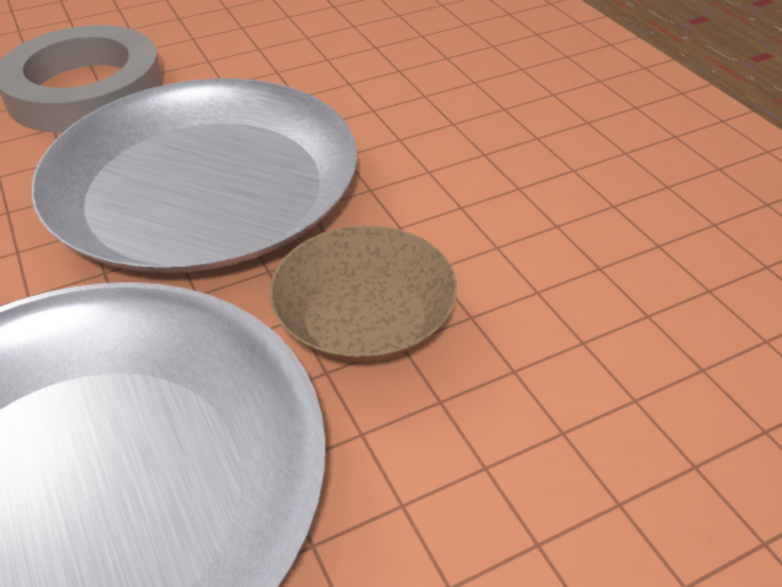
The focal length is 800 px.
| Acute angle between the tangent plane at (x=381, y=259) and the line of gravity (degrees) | 37 degrees |
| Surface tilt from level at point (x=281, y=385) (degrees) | 39 degrees |
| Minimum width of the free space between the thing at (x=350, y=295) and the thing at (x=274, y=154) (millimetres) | 10 mm |
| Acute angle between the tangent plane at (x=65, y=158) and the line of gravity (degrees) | 45 degrees |
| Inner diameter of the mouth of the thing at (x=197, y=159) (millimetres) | 194 mm |
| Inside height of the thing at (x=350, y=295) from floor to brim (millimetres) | 21 mm |
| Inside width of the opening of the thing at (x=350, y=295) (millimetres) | 93 mm |
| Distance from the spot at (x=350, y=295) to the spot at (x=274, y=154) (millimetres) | 146 mm |
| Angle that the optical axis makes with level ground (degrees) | 44 degrees |
